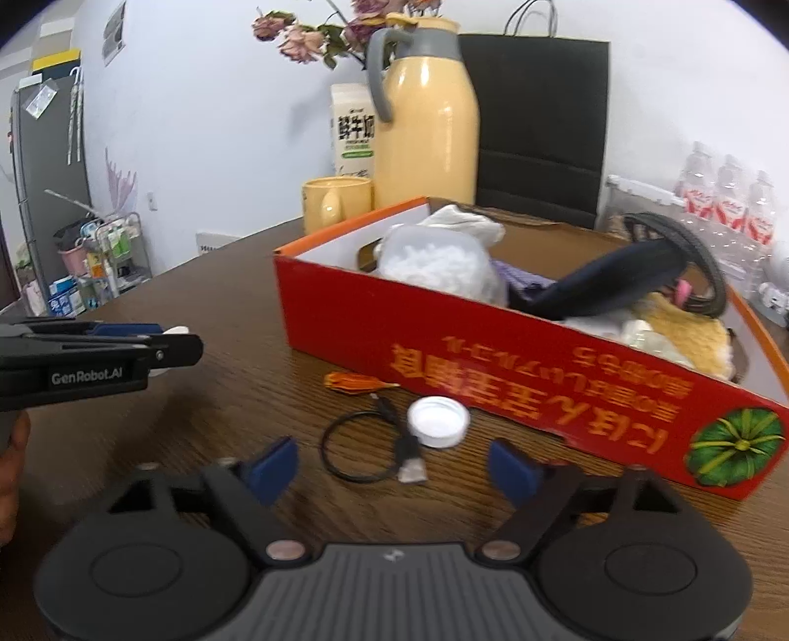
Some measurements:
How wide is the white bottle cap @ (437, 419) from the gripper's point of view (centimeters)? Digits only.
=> 3.1
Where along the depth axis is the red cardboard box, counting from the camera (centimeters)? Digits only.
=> 14.7
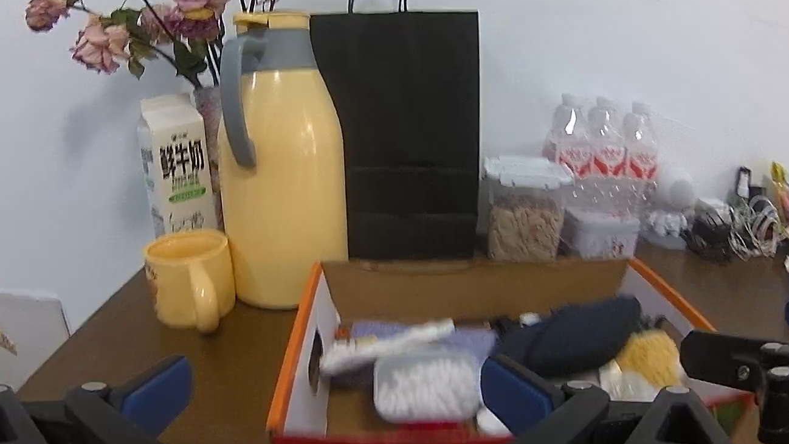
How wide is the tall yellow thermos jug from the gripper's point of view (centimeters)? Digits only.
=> 13.0
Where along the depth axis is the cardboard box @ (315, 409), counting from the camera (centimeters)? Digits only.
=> 30.1
